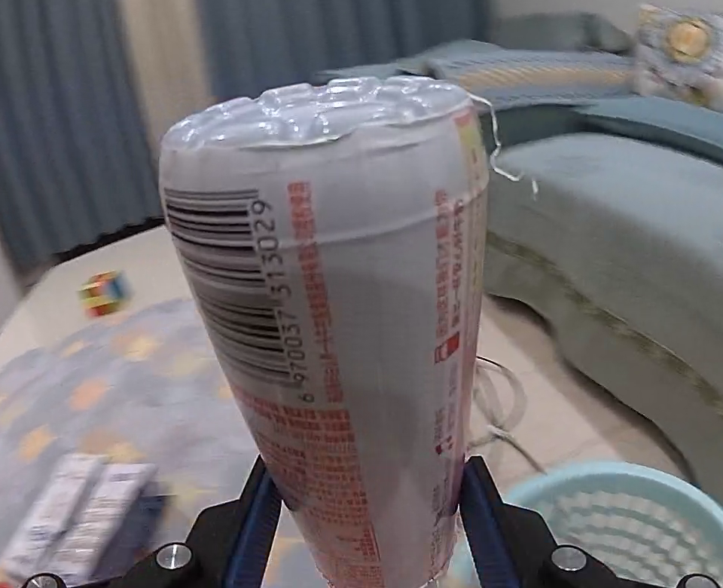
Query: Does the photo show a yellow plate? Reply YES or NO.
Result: NO
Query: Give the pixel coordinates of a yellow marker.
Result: I don't see a yellow marker.
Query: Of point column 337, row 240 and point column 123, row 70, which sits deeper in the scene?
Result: Point column 123, row 70 is more distant.
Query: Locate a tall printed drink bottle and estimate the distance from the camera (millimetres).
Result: column 337, row 349, 60 millimetres
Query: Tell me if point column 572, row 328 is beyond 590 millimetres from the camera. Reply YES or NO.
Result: YES
